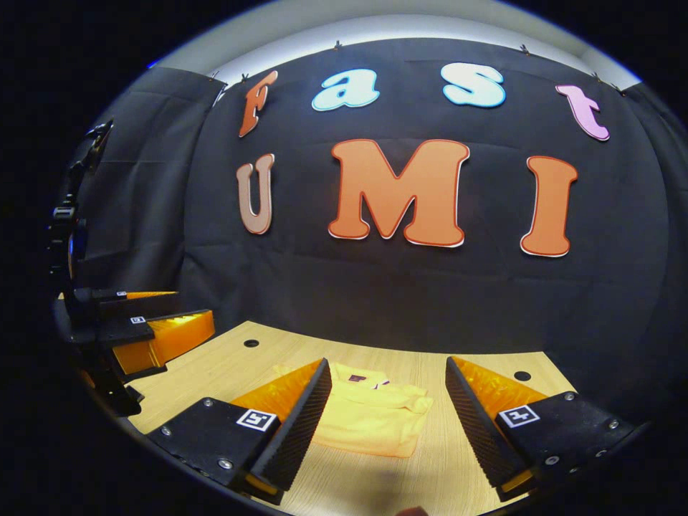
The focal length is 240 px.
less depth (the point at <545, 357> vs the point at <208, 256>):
The point at <545, 357>
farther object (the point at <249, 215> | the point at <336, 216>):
The point at <249, 215>
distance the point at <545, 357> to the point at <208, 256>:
123 centimeters
